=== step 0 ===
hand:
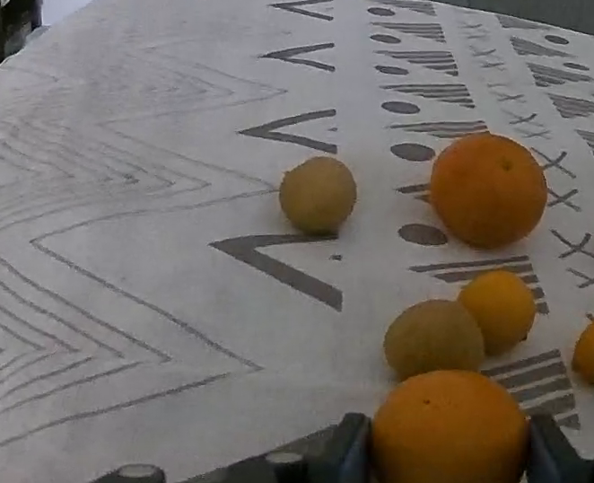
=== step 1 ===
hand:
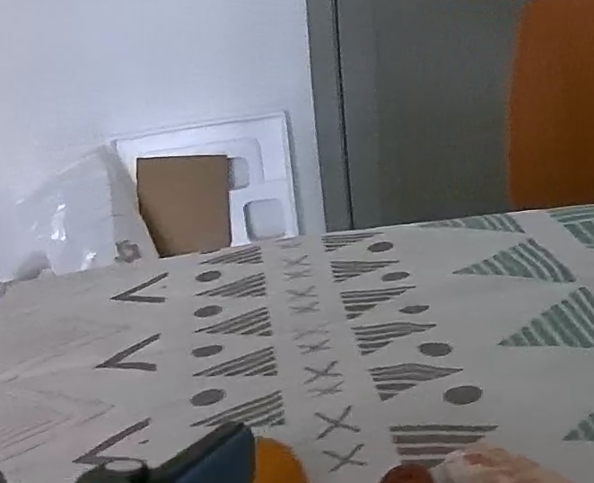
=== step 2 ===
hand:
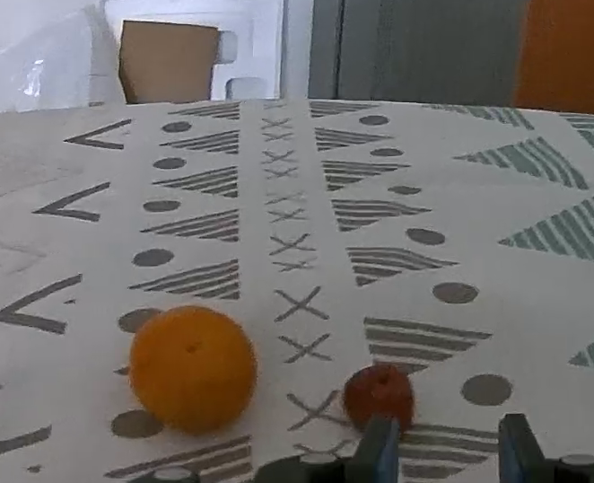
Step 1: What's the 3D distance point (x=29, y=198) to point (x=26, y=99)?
approximately 0.260 meters
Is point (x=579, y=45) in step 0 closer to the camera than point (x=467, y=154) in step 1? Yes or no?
yes
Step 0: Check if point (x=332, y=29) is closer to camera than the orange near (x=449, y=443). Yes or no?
no
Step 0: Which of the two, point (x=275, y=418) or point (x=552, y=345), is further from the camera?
point (x=552, y=345)
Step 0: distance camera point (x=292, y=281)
approximately 0.213 meters
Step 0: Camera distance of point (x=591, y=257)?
approximately 0.241 meters
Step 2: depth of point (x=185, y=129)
approximately 0.409 meters
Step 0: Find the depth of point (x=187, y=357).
approximately 0.186 meters
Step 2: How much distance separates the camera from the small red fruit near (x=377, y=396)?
approximately 0.209 meters
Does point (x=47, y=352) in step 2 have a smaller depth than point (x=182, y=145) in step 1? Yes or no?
yes
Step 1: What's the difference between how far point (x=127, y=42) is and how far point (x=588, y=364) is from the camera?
approximately 1.274 meters
